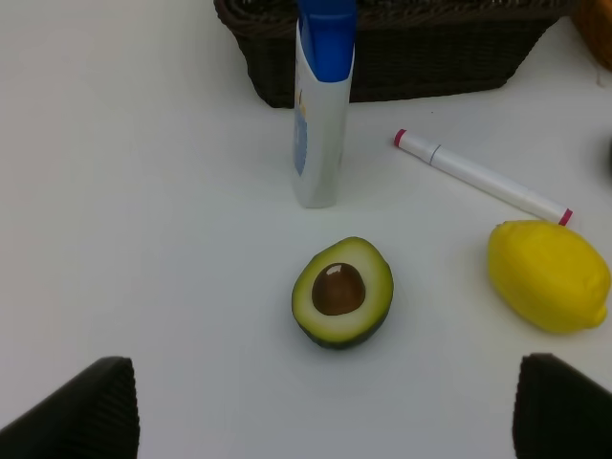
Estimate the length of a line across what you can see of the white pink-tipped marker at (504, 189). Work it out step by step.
Real span: about 15.5 cm
Opposite edges: (395, 136), (567, 220)
Span in the image = sqrt((567 - 395)^2 + (220 - 136)^2) = 191 px
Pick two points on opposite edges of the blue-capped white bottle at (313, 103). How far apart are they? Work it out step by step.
Real span: about 3.7 cm
Opposite edges: (294, 102), (348, 105)
Span in the image = sqrt((348 - 294)^2 + (105 - 102)^2) = 54 px
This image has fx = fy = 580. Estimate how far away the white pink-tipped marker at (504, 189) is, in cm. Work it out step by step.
Depth = focal length * real span / span in the image = 580 * 15.5 / 191 = 47.1 cm
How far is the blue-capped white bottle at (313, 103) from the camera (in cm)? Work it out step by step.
Depth = focal length * real span / span in the image = 580 * 3.7 / 54 = 39.7 cm
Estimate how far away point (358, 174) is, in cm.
49.1
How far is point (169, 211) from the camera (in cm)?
46.0
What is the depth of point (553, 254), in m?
0.382
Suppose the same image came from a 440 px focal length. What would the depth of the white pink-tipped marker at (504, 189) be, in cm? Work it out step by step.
Depth = focal length * real span / span in the image = 440 * 15.5 / 191 = 35.7 cm
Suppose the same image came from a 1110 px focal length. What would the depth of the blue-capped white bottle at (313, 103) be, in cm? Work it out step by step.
Depth = focal length * real span / span in the image = 1110 * 3.7 / 54 = 76.1 cm
